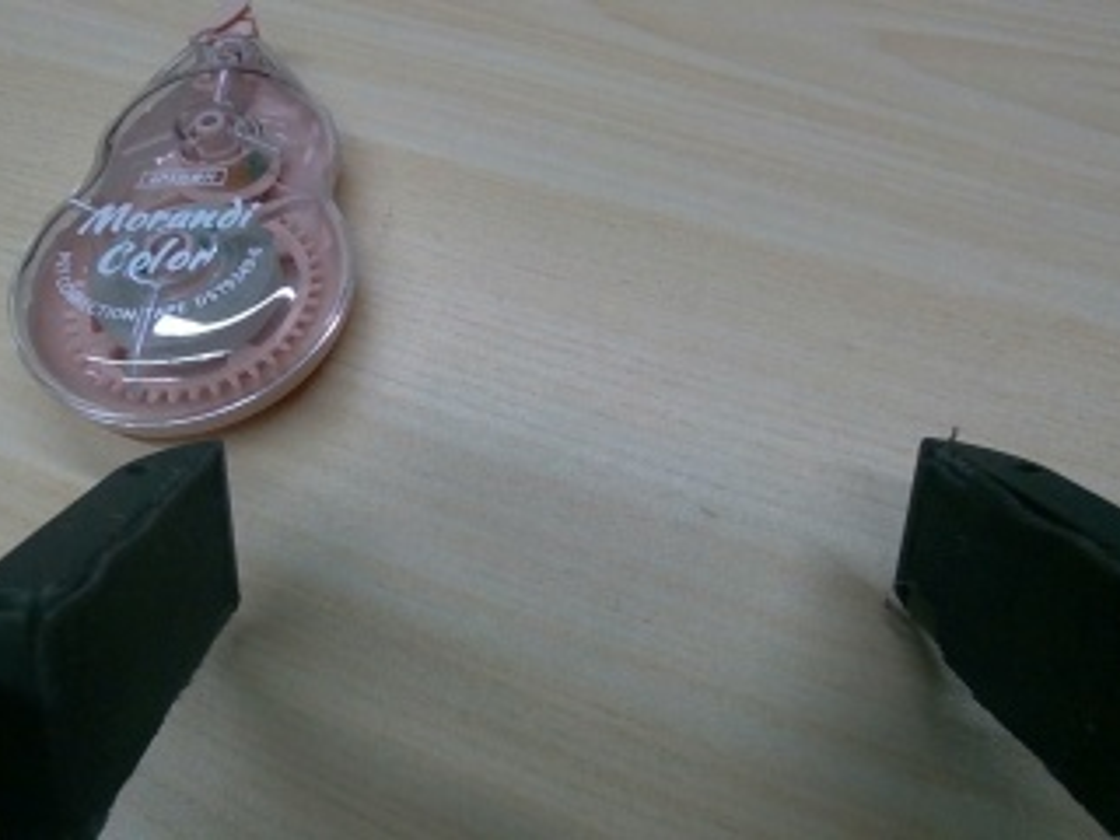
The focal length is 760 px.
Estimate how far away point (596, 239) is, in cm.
13.7
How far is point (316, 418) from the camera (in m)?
0.120
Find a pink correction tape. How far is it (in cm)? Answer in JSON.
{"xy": [183, 281], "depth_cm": 11.4}
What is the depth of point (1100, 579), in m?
0.062
